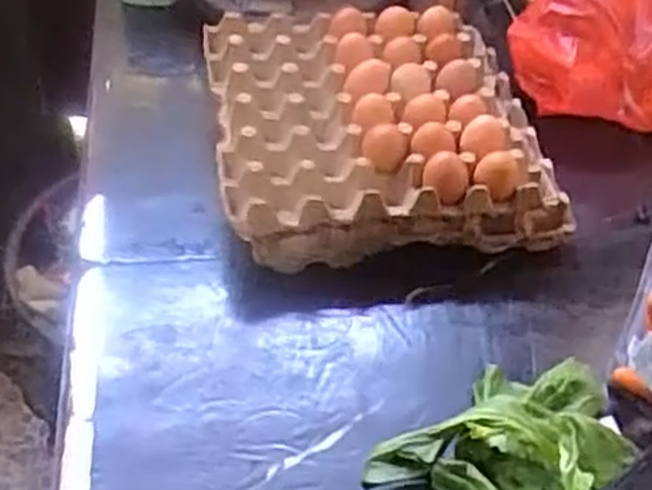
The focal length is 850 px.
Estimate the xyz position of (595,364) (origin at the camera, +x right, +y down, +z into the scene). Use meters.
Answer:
(0.235, 0.104, 0.732)

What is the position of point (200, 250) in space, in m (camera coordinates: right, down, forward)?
(-0.117, 0.006, 0.806)

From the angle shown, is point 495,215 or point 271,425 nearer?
point 271,425

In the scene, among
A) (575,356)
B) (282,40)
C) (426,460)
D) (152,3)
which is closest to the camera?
(426,460)

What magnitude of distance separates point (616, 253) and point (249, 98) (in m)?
0.394

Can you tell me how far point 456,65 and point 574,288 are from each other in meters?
0.265

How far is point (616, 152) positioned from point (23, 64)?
123.4 centimetres

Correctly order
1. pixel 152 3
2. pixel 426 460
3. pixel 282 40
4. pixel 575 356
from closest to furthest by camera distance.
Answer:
1. pixel 426 460
2. pixel 575 356
3. pixel 282 40
4. pixel 152 3

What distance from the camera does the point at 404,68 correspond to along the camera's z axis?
0.869 m

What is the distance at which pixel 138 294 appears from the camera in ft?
2.550

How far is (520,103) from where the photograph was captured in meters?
0.914

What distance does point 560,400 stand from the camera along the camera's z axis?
0.677 metres

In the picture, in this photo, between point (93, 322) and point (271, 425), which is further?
point (93, 322)

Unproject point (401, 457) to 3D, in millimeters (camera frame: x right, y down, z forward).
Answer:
(58, 163, 652)

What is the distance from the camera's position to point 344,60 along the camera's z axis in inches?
34.69

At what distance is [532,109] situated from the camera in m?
0.928

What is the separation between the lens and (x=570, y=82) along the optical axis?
0.904m

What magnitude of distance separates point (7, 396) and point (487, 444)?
1.248 metres

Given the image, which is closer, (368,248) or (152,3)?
(368,248)

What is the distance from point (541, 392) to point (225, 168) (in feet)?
1.135

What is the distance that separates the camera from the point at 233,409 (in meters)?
0.683

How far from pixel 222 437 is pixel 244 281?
158mm

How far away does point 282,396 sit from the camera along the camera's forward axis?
27.16 inches
